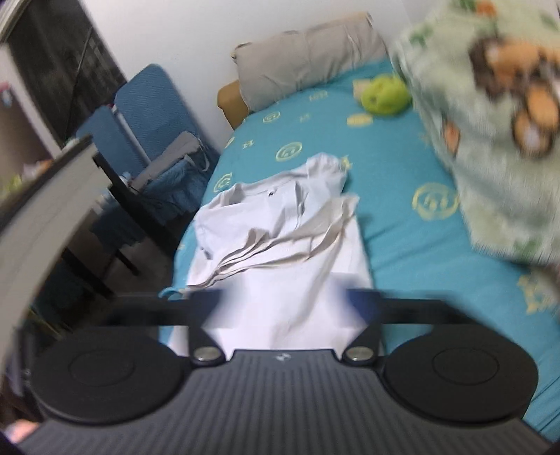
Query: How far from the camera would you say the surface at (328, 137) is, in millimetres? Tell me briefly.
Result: The surface at (328, 137) is at a depth of 621 millimetres.
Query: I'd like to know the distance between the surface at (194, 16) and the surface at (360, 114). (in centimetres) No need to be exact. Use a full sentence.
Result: The direct distance between the surface at (194, 16) and the surface at (360, 114) works out to 105 centimetres.
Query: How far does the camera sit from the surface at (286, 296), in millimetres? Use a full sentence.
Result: The surface at (286, 296) lies at roughly 282 millimetres from the camera.
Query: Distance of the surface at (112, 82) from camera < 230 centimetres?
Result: yep
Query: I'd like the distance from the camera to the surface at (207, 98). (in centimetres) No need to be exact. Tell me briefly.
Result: The surface at (207, 98) sits 126 centimetres from the camera.
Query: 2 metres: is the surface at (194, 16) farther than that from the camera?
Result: nope
